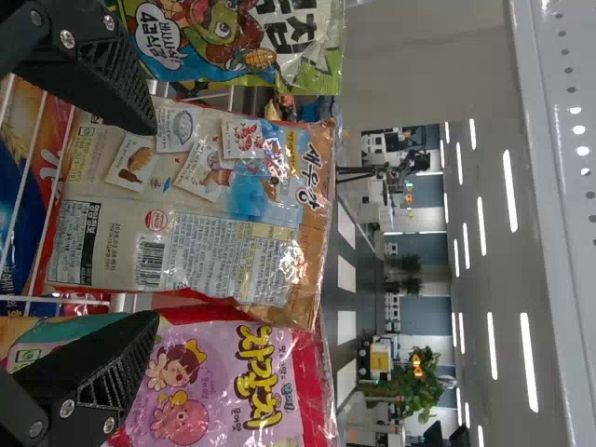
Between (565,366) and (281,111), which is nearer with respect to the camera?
(565,366)

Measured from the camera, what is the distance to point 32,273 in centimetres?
27.0

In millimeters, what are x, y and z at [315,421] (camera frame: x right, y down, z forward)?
(9, 142, 257)

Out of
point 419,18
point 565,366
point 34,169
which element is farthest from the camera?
point 419,18

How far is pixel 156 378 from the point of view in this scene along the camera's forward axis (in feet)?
0.769

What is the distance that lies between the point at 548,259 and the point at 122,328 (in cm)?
25.4

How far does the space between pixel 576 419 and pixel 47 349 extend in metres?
0.325

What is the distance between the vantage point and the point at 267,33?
12.30 inches

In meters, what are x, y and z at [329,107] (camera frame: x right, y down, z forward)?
(0.113, -0.479, 1.539)

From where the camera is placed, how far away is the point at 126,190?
0.254m

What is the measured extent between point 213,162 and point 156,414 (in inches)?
6.60

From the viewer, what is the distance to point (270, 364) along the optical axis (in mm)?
254

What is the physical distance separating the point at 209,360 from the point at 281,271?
7.7cm

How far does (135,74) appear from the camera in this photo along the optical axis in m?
0.129

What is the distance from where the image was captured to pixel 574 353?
0.224 meters

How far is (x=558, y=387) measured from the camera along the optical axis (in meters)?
0.226

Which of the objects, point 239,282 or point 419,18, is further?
point 419,18

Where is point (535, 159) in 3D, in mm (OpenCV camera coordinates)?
(165, -44, 258)

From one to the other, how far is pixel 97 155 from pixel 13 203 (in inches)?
2.89

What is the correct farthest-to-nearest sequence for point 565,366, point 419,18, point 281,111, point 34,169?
1. point 419,18
2. point 281,111
3. point 34,169
4. point 565,366

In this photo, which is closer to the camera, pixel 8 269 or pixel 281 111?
pixel 8 269

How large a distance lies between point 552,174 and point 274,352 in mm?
230

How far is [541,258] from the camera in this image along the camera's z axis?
0.806 ft
